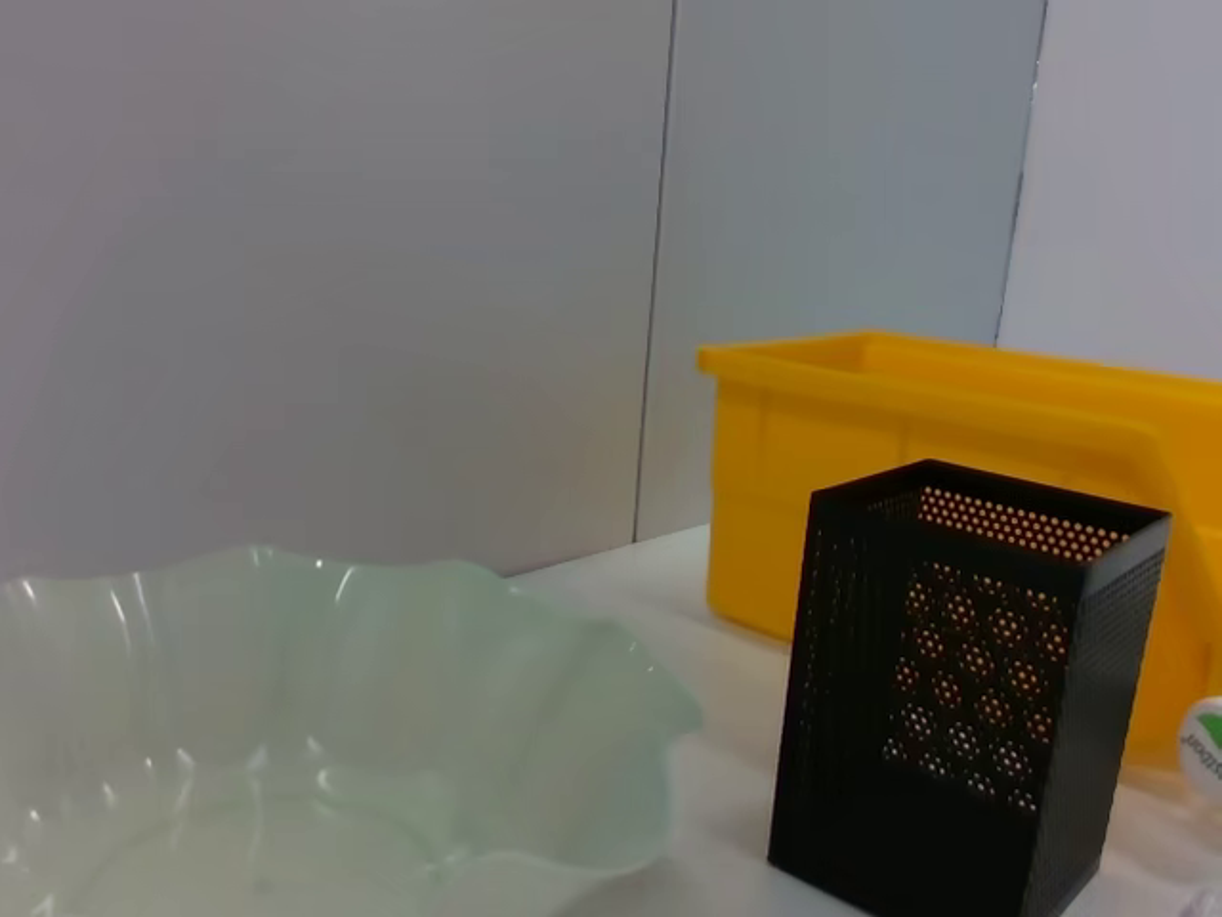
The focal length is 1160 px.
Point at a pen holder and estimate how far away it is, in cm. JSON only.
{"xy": [967, 709], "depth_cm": 28.7}
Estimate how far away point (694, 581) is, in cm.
57.7
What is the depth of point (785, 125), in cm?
64.3
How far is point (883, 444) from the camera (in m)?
0.442
